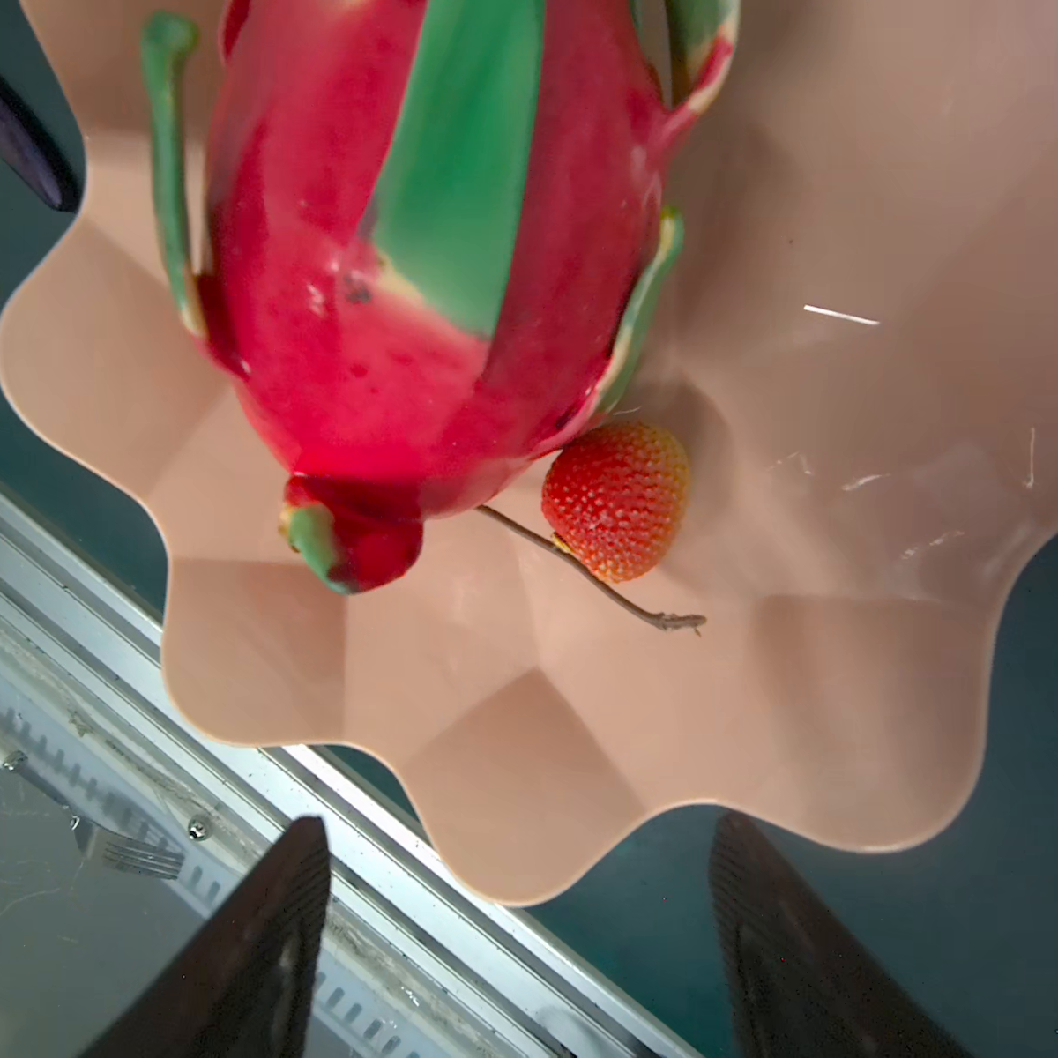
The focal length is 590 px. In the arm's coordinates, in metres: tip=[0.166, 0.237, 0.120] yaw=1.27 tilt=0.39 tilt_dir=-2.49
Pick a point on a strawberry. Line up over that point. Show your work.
Strawberry: pixel (615, 487)
Where the gripper would land: (598, 615)
Gap right in the image ≈ 0.007 m
Gap up in the image ≈ 0.042 m
Image right, in the arm's axes = (cos(yaw), sin(yaw)) = (cos(1.27), sin(1.27)) = (0.296, 0.955)
Image up, in the arm's axes = (-sin(yaw), cos(yaw)) = (-0.955, 0.296)
Move = gap right · image right + gap up · image up = 0.007 · (0.296, 0.955) + 0.042 · (-0.955, 0.296) = (-0.038, 0.019) m
Goal = tip + move = (0.166, 0.237) + (-0.038, 0.019) = (0.128, 0.256) m
Distance to move = √((-0.038)² + 0.019²) = 0.042 m
Lined up before the move (within 0.02 m)? 0.042 ≥ 0.02, so no
